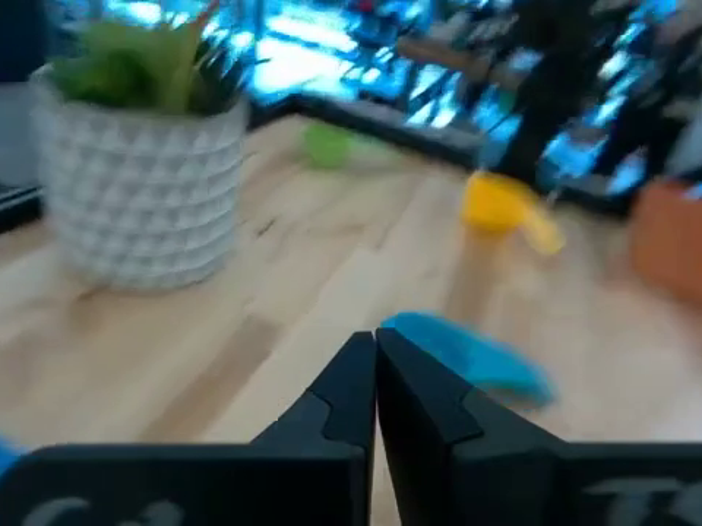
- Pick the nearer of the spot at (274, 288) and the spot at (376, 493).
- The spot at (376, 493)
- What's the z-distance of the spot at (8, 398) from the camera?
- About 0.239m
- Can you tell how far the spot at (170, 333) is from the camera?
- About 0.310m
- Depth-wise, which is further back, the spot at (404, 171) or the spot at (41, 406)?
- The spot at (404, 171)
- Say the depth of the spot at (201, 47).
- About 0.286m
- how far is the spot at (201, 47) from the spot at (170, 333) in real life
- About 0.184m
